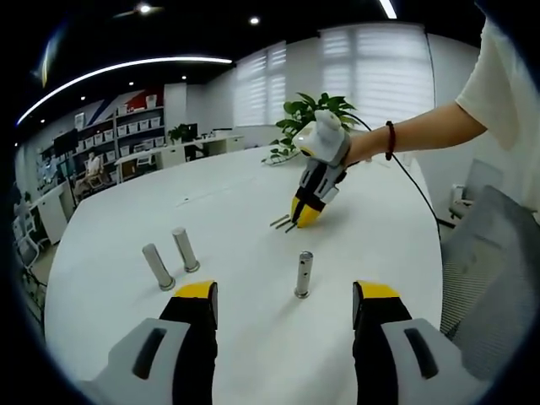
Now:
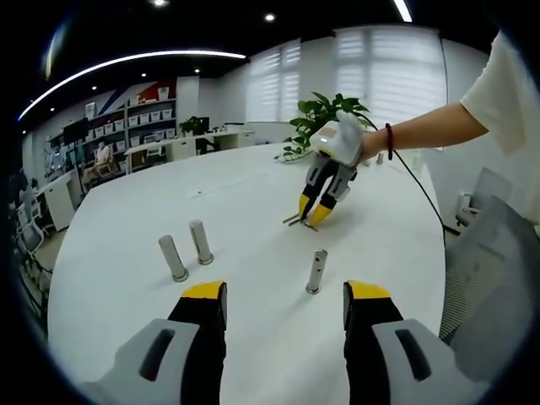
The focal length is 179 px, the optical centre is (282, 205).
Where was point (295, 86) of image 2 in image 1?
[282, 88]
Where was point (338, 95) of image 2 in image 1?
[324, 95]
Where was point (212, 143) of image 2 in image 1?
[201, 149]
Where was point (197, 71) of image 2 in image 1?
[184, 78]
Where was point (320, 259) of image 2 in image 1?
[305, 262]
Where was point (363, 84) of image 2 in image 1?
[349, 83]
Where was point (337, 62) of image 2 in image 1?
[323, 62]
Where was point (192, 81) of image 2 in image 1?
[180, 88]
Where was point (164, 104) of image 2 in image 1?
[153, 112]
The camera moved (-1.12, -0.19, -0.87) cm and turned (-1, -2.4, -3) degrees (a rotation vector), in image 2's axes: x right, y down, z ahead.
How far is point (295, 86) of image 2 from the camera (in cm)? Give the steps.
In image 1: (282, 88)
Lens distortion: too large to triangulate
Depth by eye ≈ 271.8 cm
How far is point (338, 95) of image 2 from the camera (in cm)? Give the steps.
In image 1: (324, 95)
Lens distortion: too large to triangulate
Depth by eye ≈ 74.8 cm
